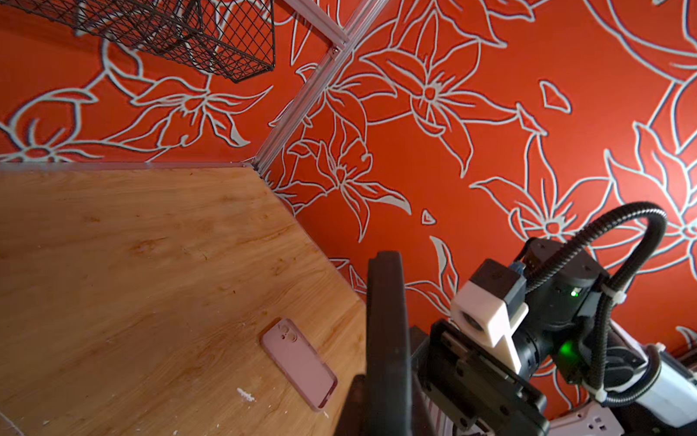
> Depth estimate for the pink phone case at x=300, y=363, please. Round it. Reply in plain English.
The camera is 20 inches from the pink phone case at x=300, y=363.
> distance from camera to the surface at x=425, y=360? Round it. Reply in plain English.
Depth: 10 inches.
> What's nearer the camera in this picture, the surface at x=459, y=214 or the surface at x=360, y=401? Reply in plain English.
The closer one is the surface at x=360, y=401.
> If I'm looking through this camera, how far away is the surface at x=213, y=390? Round it. Reply in plain English.
Looks like 16 inches.
> Tell me by how much the surface at x=490, y=151 is farther from the camera than the surface at x=603, y=305. Round it. Reply in plain English.
It's 17 inches farther away.
